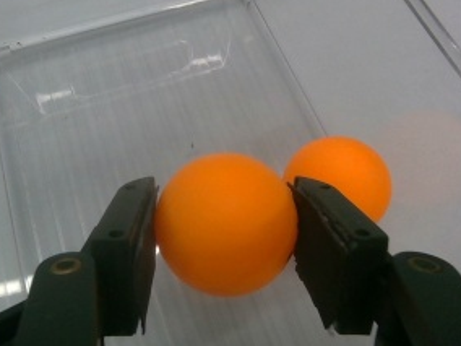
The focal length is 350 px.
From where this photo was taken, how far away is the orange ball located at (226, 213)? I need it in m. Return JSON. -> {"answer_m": 0.082}
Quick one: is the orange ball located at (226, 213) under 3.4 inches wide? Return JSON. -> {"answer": true}
